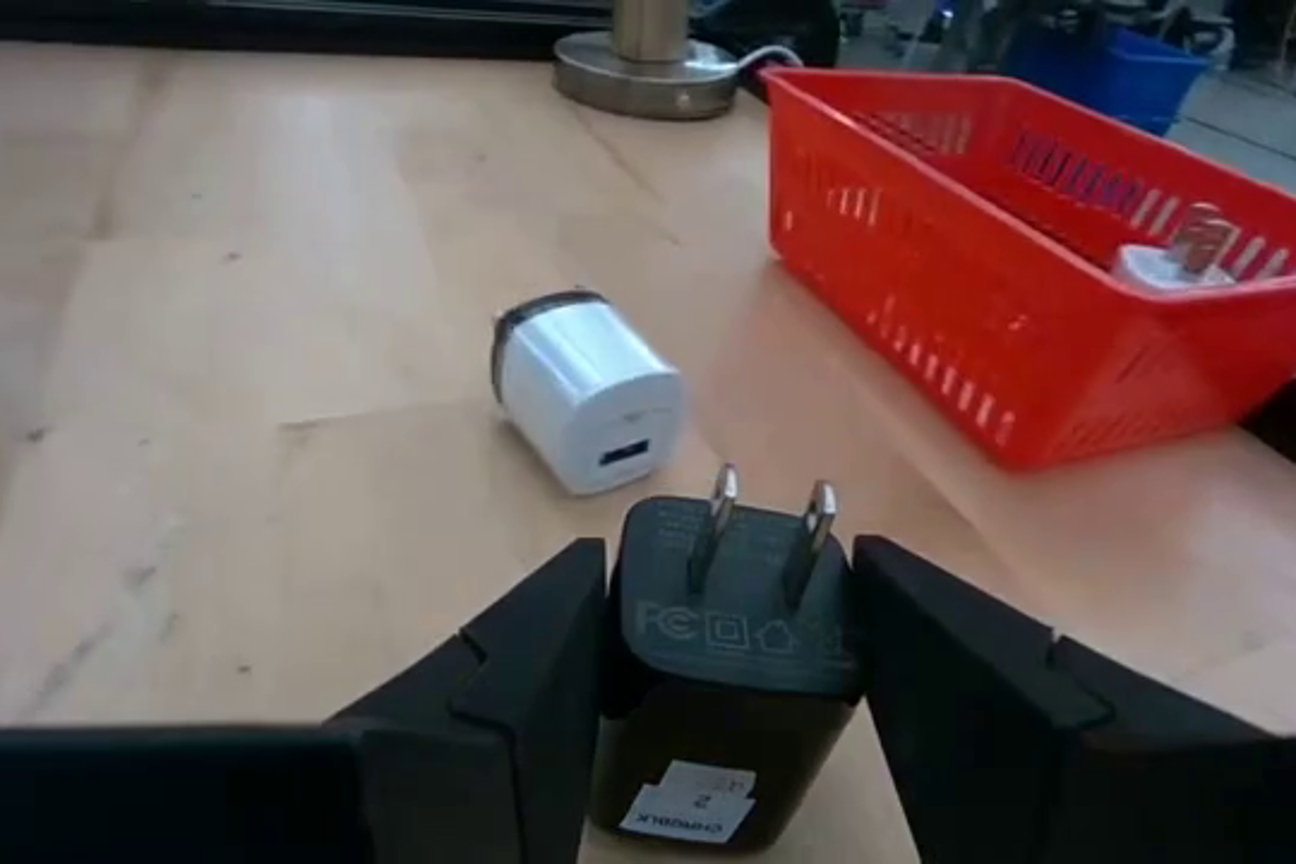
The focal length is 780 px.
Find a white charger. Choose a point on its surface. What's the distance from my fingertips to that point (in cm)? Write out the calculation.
Where the fingertips would meet: pixel (727, 568), depth ≈ 10.9 cm
White charger: pixel (589, 392), depth ≈ 15.0 cm
Forward = object depth - fingertip depth = 15.0 - 10.9 = 4.1 cm
Right of the fingertips ≈ -2.3 cm
Down from the fingertips ≈ -2.7 cm
Distance = √(forward² + right² + down²) = √(4.1² + (-2.3)² + (-2.7)²) = 5.4 cm
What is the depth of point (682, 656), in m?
0.09
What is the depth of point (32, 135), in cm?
27.4
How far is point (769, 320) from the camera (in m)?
0.24
